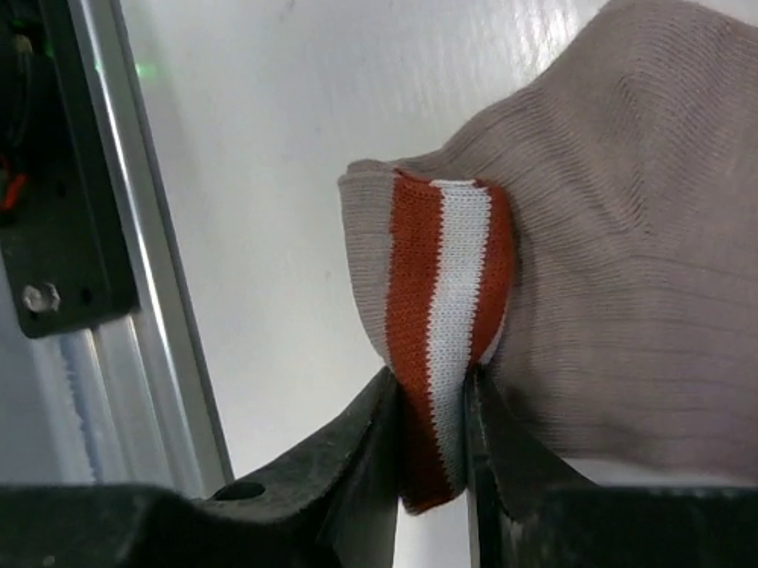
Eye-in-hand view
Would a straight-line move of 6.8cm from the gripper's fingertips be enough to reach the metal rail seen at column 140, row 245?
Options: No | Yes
No
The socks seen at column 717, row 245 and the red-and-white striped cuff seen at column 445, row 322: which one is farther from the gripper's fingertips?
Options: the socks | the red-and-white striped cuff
the socks
